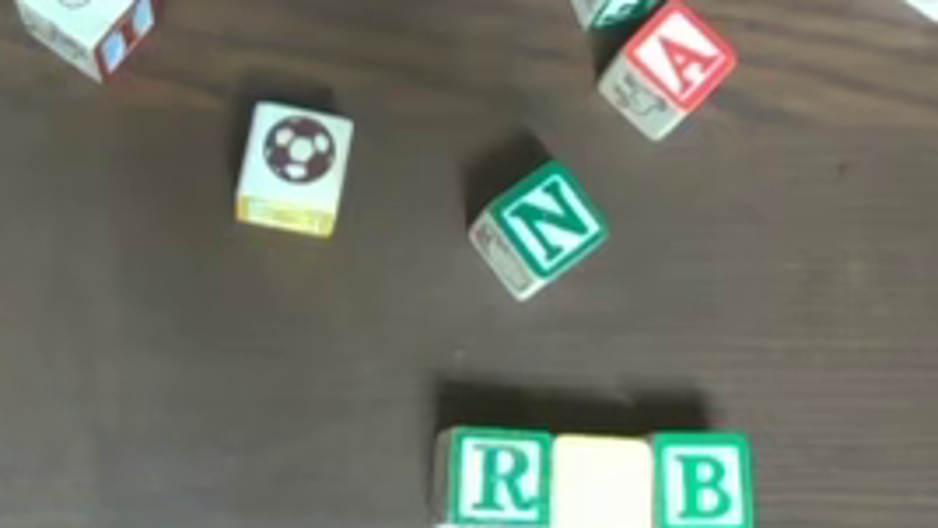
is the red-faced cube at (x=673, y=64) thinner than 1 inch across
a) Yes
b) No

b) No

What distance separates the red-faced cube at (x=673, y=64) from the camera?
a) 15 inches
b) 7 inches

a) 15 inches

